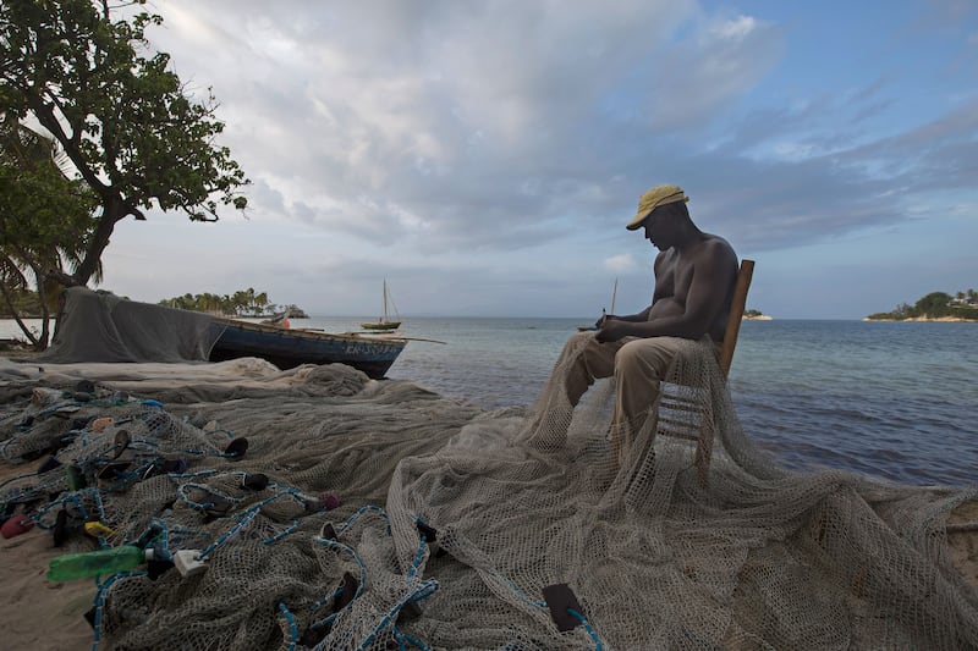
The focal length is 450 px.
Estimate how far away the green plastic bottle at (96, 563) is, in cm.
141.5
